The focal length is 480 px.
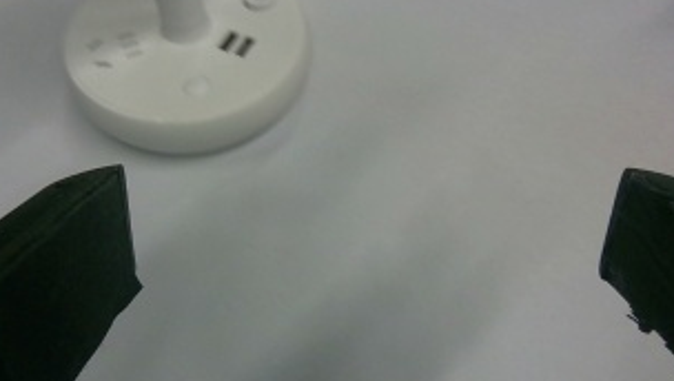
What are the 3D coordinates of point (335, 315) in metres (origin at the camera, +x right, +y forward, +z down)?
(-0.001, 0.196, 0.050)

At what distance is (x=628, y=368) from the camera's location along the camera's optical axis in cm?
19.5

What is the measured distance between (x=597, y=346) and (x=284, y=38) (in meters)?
0.190

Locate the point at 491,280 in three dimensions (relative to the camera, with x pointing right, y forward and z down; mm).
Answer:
(65, 208, 38)

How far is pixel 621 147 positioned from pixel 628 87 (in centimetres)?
4.4

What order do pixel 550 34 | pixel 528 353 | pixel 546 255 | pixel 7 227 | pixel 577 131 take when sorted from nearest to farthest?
pixel 7 227 < pixel 528 353 < pixel 546 255 < pixel 577 131 < pixel 550 34

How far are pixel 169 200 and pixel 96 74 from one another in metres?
0.065

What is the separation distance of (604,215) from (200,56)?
0.201 m

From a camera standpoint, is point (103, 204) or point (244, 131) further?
point (244, 131)

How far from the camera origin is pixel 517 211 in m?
0.225

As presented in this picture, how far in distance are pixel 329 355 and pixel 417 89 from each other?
0.469 ft

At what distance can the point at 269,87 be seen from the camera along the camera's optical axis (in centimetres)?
21.5

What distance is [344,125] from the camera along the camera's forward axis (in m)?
0.242

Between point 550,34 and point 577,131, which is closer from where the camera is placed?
point 577,131

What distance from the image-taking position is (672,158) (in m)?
0.245

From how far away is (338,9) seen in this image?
28.2 centimetres

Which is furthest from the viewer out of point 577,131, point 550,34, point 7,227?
point 550,34

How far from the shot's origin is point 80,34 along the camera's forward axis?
0.716ft

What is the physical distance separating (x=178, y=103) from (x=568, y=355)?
0.626ft

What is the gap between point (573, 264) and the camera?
8.43 inches

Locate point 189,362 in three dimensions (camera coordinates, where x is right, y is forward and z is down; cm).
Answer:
(-5.6, 18.4, 6.5)

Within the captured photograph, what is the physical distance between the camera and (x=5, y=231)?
0.216 ft

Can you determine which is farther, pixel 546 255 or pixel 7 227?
pixel 546 255
